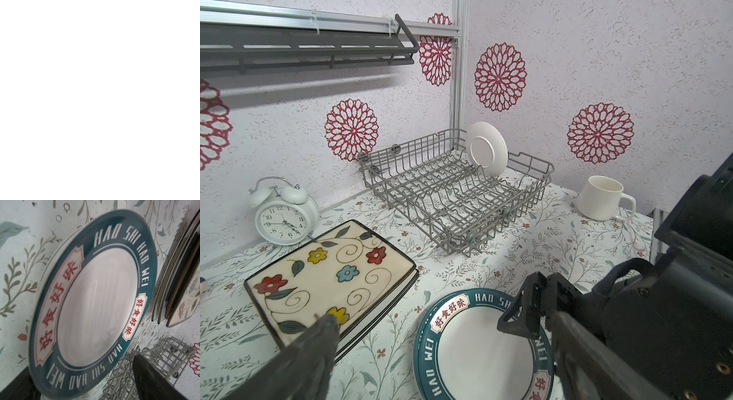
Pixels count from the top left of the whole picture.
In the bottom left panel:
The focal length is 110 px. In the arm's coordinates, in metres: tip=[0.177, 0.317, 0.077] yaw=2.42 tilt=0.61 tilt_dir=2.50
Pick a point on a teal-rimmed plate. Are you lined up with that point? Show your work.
Teal-rimmed plate: pixel (94, 303)
Where the gripper would land if it went straight down: (61, 323)
Offset right in the picture ≈ 0.036 m
Offset up in the picture ≈ 0.024 m
Picture right, in the arm's axes = (cos(yaw), sin(yaw)) = (cos(2.42), sin(2.42)) = (-0.751, 0.661)
Picture up, in the arm's axes = (-sin(yaw), cos(yaw)) = (-0.661, -0.751)
Move = offset right × picture right + offset up × picture up = 0.036 × (-0.751, 0.661) + 0.024 × (-0.661, -0.751) = (-0.043, 0.006) m
Target = tip + move = (0.177, 0.317) + (-0.043, 0.006) = (0.134, 0.323) m
Distance to move = √((-0.043)² + 0.006²) = 0.043 m
Lined up (within 0.02 m)? 0.043 ≥ 0.02, so no
